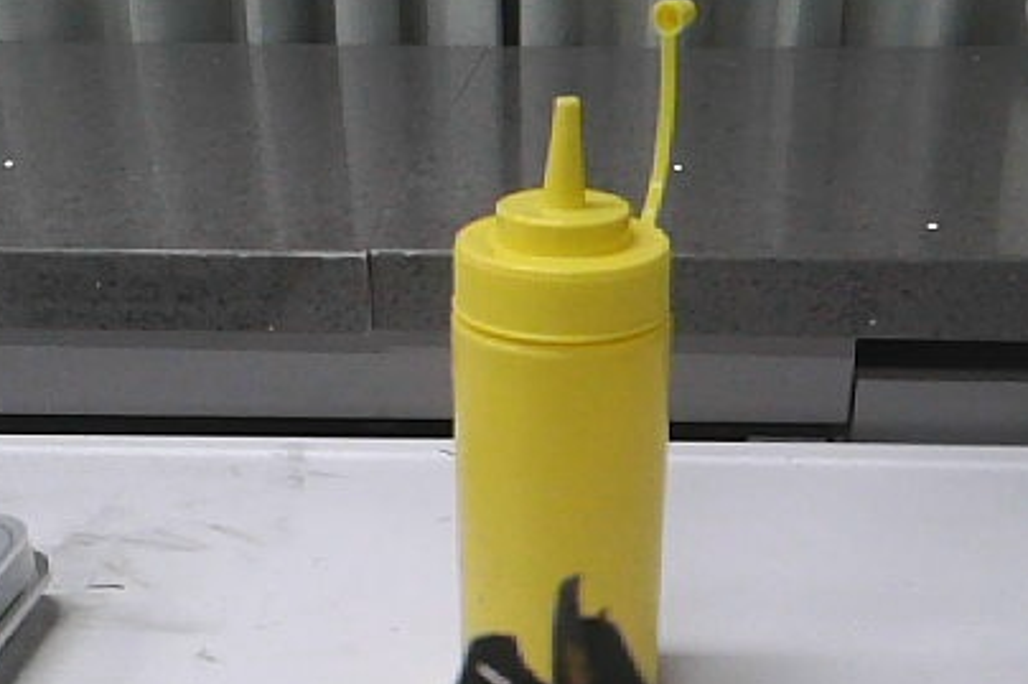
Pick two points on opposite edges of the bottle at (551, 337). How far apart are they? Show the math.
Real size ≈ 6.0 cm
Endpoints: (452, 332), (670, 344)
Apparent size = √((670 − 452)² + (344 − 332)²) = 218 px
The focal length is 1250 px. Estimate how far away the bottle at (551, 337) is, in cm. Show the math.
Depth = focal length × real size ÷ apparent size = 1250 × 6.0 ÷ 218 = 34.4 cm
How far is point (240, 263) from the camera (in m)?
0.569
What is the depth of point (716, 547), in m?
0.508
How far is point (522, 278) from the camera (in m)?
0.322
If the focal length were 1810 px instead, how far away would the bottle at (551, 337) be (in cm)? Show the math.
Depth = focal length × real size ÷ apparent size = 1810 × 6.0 ÷ 218 = 49.8 cm
